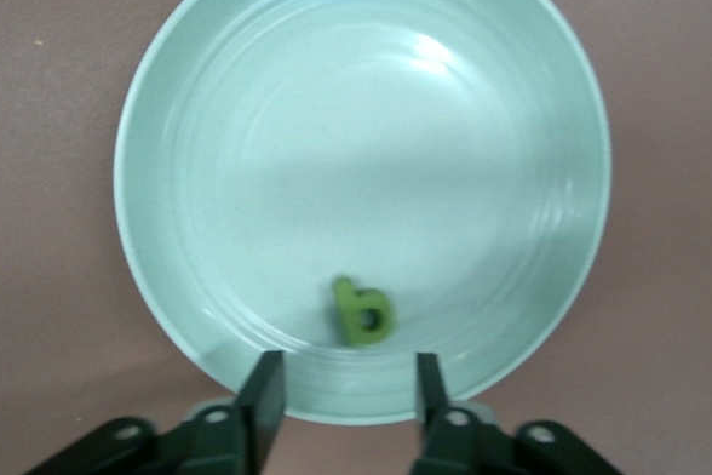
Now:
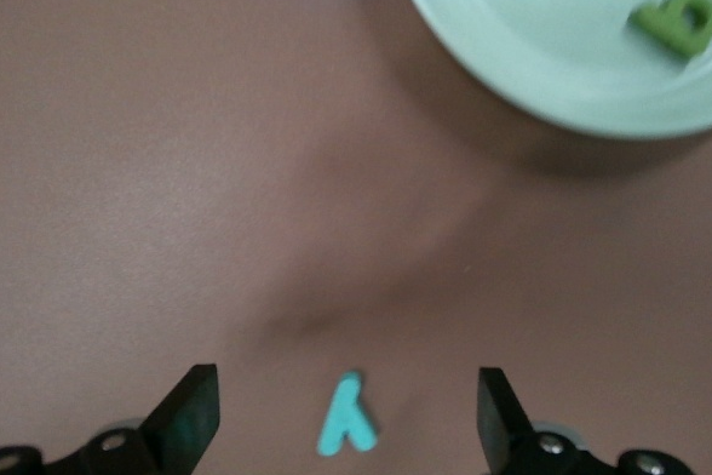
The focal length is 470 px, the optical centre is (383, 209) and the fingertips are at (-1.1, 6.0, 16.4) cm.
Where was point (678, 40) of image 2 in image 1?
[351, 326]
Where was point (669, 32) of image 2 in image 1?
[349, 314]
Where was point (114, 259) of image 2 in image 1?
out of view
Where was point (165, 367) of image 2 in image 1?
out of view
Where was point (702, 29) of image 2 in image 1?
[373, 332]
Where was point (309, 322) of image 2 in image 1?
out of view
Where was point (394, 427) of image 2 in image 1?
out of view
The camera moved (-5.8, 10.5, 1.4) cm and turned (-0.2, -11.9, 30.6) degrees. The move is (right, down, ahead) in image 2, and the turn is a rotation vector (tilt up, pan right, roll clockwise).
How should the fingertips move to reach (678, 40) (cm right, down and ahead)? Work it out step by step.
Match in image 1: (351, 326)
Lens distortion: small
Without the rotation = (351, 326) rotated by (0.2, 11.9, -30.6) degrees = (510, 301)
Disparity in y = 301 - 40 = 261 px
Pixels from centre = 301 - 209 = 92 px
Depth = (focal length * move down - pixels from centre * move ahead) / disparity = (470 * 10.5 - 92 * 1.4) / 261 = (4935 - 128.8) / 261 = 4806.2 / 261 = 18.4 cm
Right of the camera: about 11.7 cm
Down from the camera: about -6.7 cm
From the fingertips = (right, down, depth) - fingertips = (11.7, -6.7, 18.4) - (-1.1, 6.0, 16.4) = (12.8, -12.7, 2.0) cm
Between the fingers? no
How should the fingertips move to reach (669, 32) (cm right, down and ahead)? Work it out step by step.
Match in image 1: (349, 314)
Lens distortion: small
Without the rotation = (349, 314) rotated by (0.2, 11.9, -30.6) degrees = (502, 291)
Disparity in y = 291 - 32 = 259 px
Pixels from centre = 291 - 209 = 82 px
Depth = (focal length * move down - pixels from centre * move ahead) / disparity = (470 * 10.5 - 82 * 1.4) / 259 = (4935 - 114.8) / 259 = 4820.2 / 259 = 18.6 cm
Right of the camera = (x - centre x) * depth / focal length = (669 - 383) * 18.6 / 470 = 11.3 cm
Down from the camera = (y - centre y) * depth / focal length = (32 - 209) * 18.6 / 470 = -7.0 cm
From the fingertips = (right, down, depth) - fingertips = (11.3, -7.0, 18.6) - (-1.1, 6.0, 16.4) = (12.4, -13.0, 2.2) cm
Between the fingers? no
